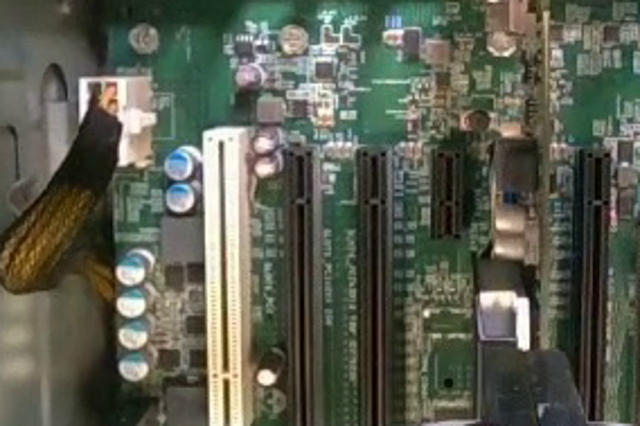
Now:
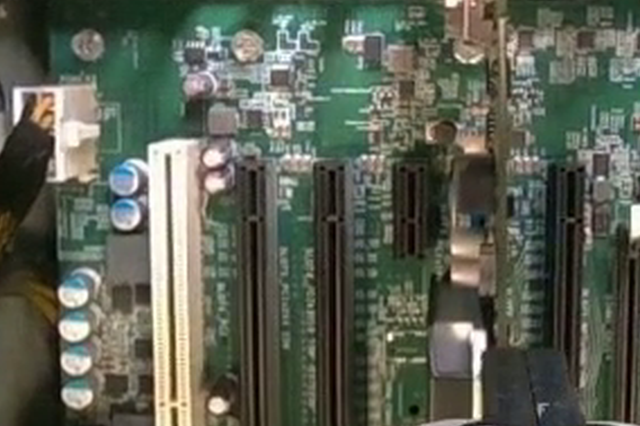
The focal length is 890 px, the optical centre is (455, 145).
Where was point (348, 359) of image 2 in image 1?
[388, 334]
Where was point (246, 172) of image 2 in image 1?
[294, 157]
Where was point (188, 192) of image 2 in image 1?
[239, 176]
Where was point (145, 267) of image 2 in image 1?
[198, 247]
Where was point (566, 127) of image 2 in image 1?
[593, 115]
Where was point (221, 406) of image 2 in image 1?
[269, 378]
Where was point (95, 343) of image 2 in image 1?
[150, 320]
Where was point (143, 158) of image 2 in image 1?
[196, 145]
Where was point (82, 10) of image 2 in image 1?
[139, 6]
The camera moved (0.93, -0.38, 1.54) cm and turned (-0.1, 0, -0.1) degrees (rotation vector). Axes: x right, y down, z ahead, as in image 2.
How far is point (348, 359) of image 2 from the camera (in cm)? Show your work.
In image 1: (388, 334)
Lens distortion: small
Without the rotation = (388, 334) rotated by (0.1, 0, 0.1) degrees = (388, 332)
Parallax in x = 388 - 348 = 40 px
Pixels from centre = 388 - 455 = -67 px
Depth = (focal length * move right - pixels from centre * move ahead) / parallax = (890 * 0.93 - (-67) * 1.54) / 40 = (827.7 - (-103.18)) / 40 = 930.88 / 40 = 23.3 cm
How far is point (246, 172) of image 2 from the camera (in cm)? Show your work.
In image 1: (294, 157)
Lens distortion: small
Without the rotation = (294, 157) rotated by (0.1, 0, 0.1) degrees = (294, 155)
Parallax in x = 294 - 246 = 48 px
Pixels from centre = 294 - 455 = -161 px
Depth = (focal length * move right - pixels from centre * move ahead) / parallax = (890 * 0.93 - (-161) * 1.54) / 48 = (827.7 - (-247.94)) / 48 = 1075.64 / 48 = 22.4 cm
